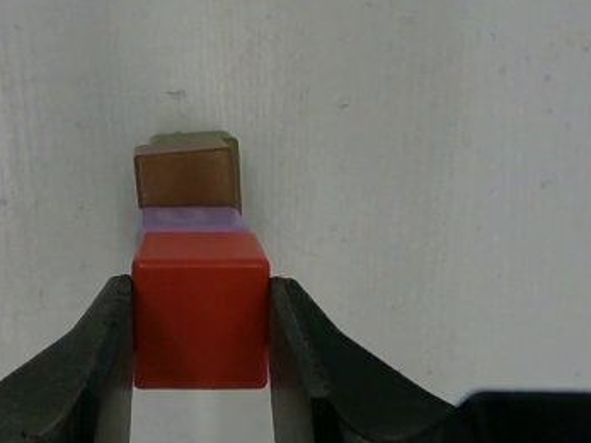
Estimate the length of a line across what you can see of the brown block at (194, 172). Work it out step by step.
Real size ≈ 3.1 cm
Endpoints: (135, 172), (237, 172)
Apparent size = 237 − 135 = 102 px
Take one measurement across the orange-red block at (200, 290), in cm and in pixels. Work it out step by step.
Real size ≈ 3.5 cm
Endpoints: (200, 234), (200, 387)
Apparent size = 387 − 234 = 153 px
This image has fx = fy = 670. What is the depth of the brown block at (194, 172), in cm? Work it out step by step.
Distance from the camera = focal length × real size ÷ apparent size = 670 × 3.1 ÷ 102 = 20.4 cm
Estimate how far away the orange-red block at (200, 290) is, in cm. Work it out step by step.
Distance from the camera = focal length × real size ÷ apparent size = 670 × 3.5 ÷ 153 = 15.3 cm
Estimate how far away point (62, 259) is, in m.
0.260
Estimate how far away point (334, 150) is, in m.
0.264
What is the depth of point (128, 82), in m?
0.251
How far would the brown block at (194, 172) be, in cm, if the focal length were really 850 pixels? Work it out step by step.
Distance from the camera = focal length × real size ÷ apparent size = 850 × 3.1 ÷ 102 = 25.8 cm
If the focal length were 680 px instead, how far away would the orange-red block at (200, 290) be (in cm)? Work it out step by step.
Distance from the camera = focal length × real size ÷ apparent size = 680 × 3.5 ÷ 153 = 15.6 cm
